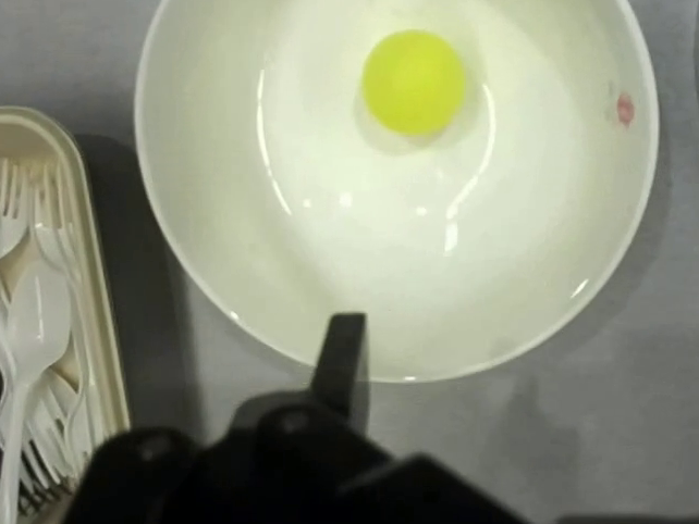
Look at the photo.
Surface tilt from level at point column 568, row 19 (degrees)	64
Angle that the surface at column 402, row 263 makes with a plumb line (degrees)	58
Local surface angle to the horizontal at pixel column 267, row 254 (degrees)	65
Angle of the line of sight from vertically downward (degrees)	19
